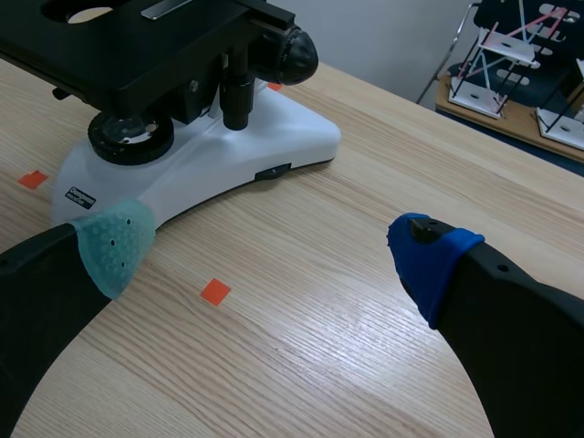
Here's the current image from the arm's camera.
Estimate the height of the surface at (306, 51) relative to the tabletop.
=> 0.14 metres
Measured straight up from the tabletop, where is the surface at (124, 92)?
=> 0.18 metres
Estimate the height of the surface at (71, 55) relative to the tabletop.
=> 0.19 metres
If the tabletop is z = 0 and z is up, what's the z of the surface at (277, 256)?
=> 0.00 metres
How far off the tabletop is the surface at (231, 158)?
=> 0.05 metres
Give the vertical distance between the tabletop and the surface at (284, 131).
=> 0.05 metres
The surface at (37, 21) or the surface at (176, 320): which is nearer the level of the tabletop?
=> the surface at (176, 320)
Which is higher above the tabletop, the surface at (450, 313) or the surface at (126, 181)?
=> the surface at (450, 313)
